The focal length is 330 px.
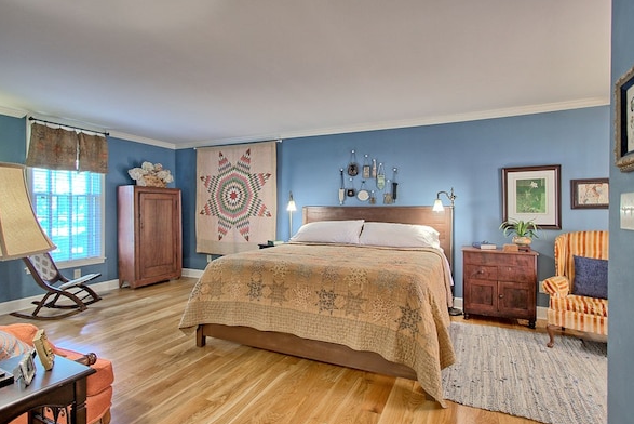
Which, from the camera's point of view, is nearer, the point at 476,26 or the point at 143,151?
the point at 476,26

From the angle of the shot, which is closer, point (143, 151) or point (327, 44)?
point (327, 44)

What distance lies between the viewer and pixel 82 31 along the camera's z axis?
87.1 inches

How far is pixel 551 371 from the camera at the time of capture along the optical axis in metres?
2.41

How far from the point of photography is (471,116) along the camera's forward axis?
3977 mm

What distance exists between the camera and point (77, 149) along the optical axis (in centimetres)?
453

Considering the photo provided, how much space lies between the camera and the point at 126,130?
498 centimetres

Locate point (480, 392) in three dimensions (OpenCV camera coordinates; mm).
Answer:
(1089, 1199, 2181)

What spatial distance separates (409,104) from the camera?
12.0 feet

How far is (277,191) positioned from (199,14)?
10.8 ft

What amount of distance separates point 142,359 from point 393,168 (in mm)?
3470

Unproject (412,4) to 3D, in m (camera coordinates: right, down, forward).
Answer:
(0.55, -1.19, 1.88)

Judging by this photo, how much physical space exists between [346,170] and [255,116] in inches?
56.6

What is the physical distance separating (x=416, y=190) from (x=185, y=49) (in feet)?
10.1

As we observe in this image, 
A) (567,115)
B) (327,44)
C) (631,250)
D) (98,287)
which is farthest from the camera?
(98,287)

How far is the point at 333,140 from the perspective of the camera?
190 inches

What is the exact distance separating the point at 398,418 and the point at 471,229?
2718 mm

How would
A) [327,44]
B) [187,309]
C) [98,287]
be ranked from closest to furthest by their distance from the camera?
[327,44], [187,309], [98,287]

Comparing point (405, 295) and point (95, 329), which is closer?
point (405, 295)

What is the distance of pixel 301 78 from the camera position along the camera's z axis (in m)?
2.98

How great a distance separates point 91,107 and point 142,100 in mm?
785

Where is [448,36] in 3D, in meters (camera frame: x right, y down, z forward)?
(0.89, -1.19, 2.21)

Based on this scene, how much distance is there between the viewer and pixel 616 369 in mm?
1129
